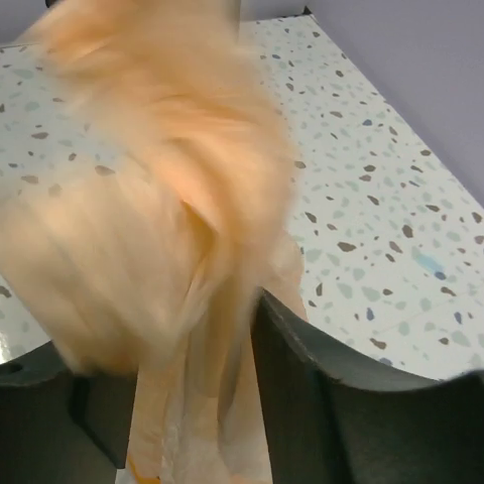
Does the gathered plastic bag at pixel (x=167, y=262) lie closer than 2cm to the tips of the claw?
=> No.
